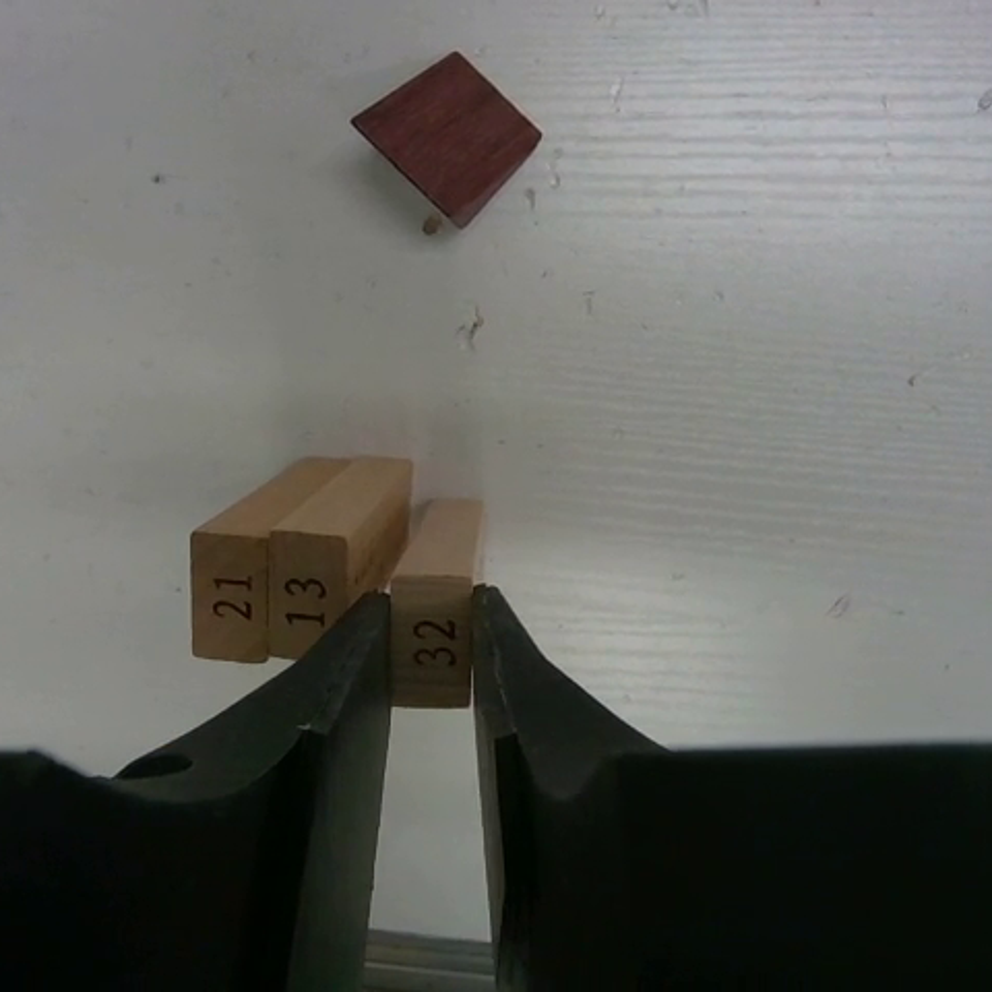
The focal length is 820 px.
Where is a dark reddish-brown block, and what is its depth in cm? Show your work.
Position in the image: (447, 137)
Endpoints: (401, 85), (504, 185)
Apparent span = √((504 - 401)² + (185 - 85)²) = 144 px
Physical span ≈ 3.1 cm
Depth = focal length × physical span / apparent span = 820 × 3.1 / 144 = 17.7 cm
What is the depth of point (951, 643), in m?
0.213
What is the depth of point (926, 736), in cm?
21.9
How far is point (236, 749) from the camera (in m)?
0.077
